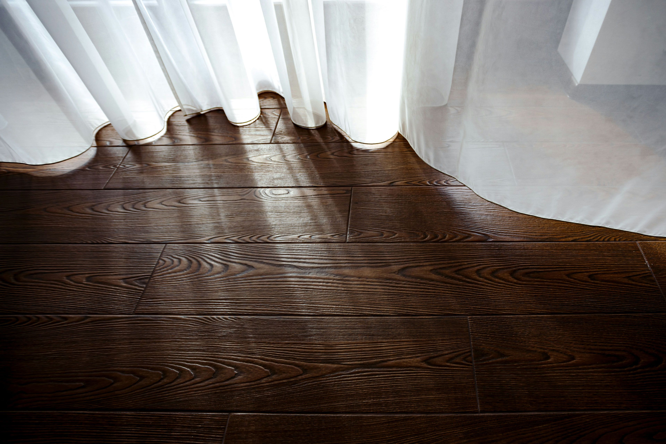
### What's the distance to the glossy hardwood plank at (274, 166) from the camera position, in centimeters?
About 103.7 cm

